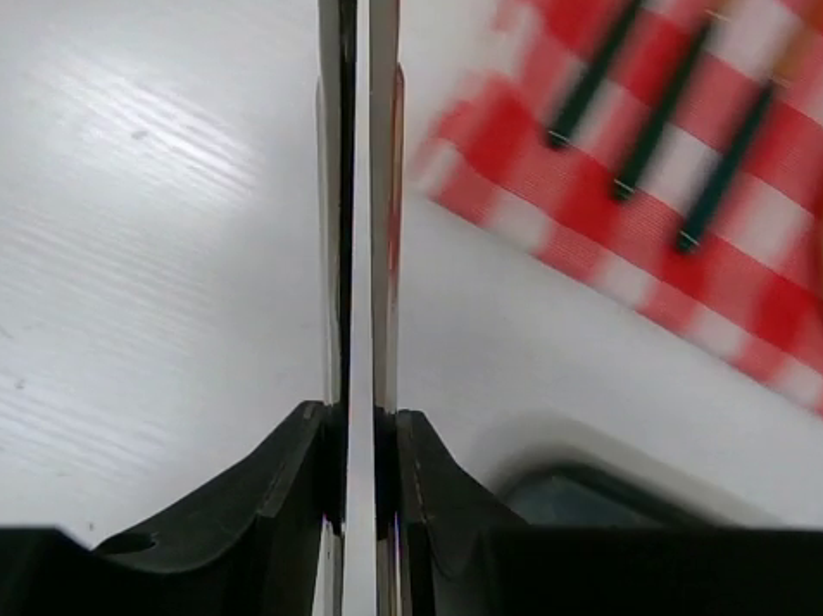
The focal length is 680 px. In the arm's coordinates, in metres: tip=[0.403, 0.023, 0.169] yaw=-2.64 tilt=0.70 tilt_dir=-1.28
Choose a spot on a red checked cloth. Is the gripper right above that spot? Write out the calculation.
Red checked cloth: at (744, 299)
Spot straight below the gripper: (315, 315)
Error right in the picture: about 0.198 m
Error up in the picture: about 0.004 m
Picture right, in the arm's axes = (cos(yaw), sin(yaw)) = (cos(-2.64), sin(-2.64)) = (-0.877, -0.481)
Picture up, in the arm's axes = (-sin(yaw), cos(yaw)) = (0.481, -0.877)
Move = error right * picture right + error up * picture up = 0.198 * (-0.877, -0.481) + 0.004 * (0.481, -0.877) = (-0.172, -0.099) m
New position = tip + move = (0.403, 0.023) + (-0.172, -0.099) = (0.231, -0.076) m
Distance to move = sqrt((-0.172)^2 + (-0.099)^2) = 0.198 m
Lined up (within 0.02 m)? 0.198 >= 0.02, so no
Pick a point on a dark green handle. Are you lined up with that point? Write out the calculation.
Dark green handle: at (580, 95)
Spot straight below the gripper: (315, 315)
Error right in the picture: about 0.112 m
Error up in the picture: about 0.092 m
Picture right, in the arm's axes = (cos(yaw), sin(yaw)) = (cos(-2.64), sin(-2.64)) = (-0.877, -0.481)
Picture up, in the arm's axes = (-sin(yaw), cos(yaw)) = (0.481, -0.877)
Move = error right * picture right + error up * picture up = 0.112 * (-0.877, -0.481) + 0.092 * (0.481, -0.877) = (-0.054, -0.135) m
New position = tip + move = (0.403, 0.023) + (-0.054, -0.135) = (0.349, -0.112) m
Distance to move = sqrt((-0.054)^2 + (-0.135)^2) = 0.145 m
Lined up (within 0.02 m)? 0.145 >= 0.02, so no
